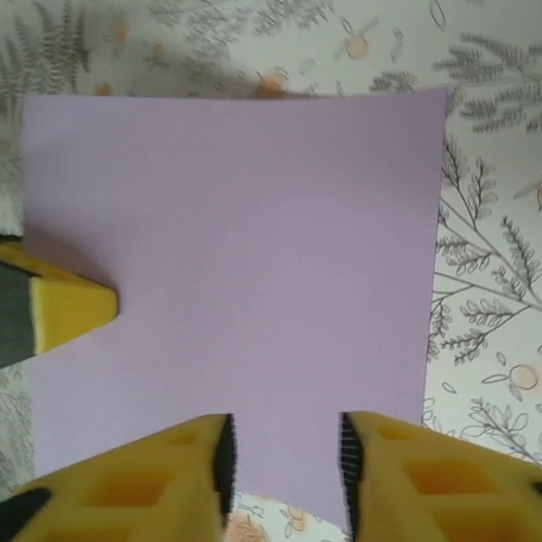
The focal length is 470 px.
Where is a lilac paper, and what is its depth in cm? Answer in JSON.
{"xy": [259, 233], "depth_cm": 23.0}
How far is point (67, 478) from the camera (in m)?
0.066
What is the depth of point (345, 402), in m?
0.210
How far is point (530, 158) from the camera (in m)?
0.163
